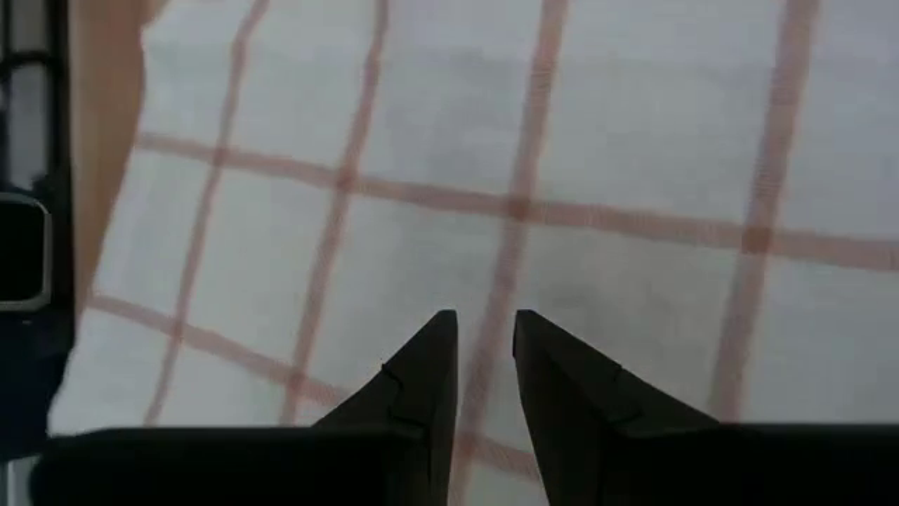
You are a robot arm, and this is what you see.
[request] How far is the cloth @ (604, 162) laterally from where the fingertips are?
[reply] 3.1cm right
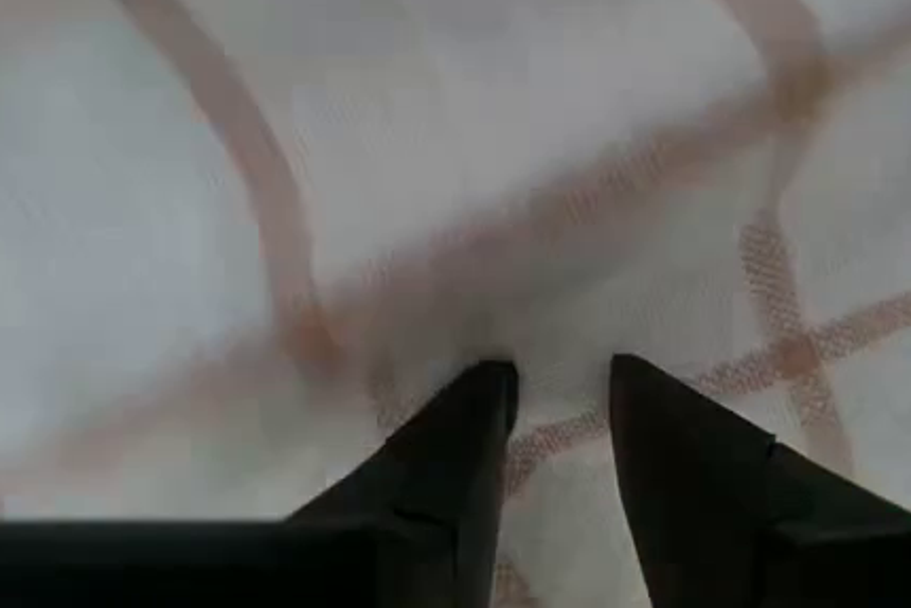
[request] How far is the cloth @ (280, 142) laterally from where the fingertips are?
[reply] 4.1cm left
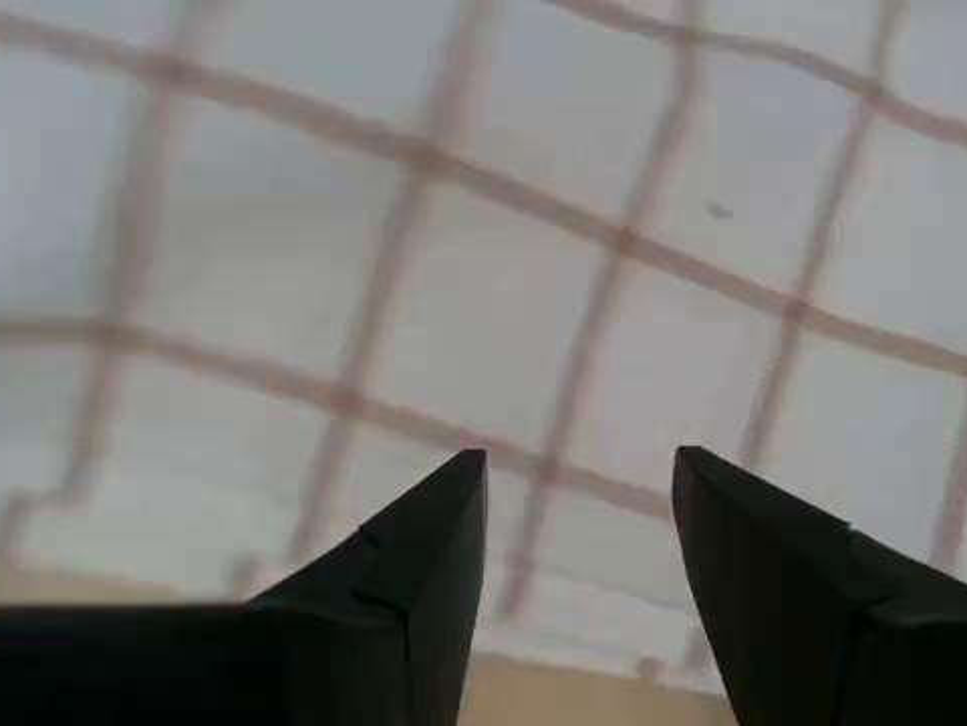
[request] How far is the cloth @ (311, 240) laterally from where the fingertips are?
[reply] 6.6cm left
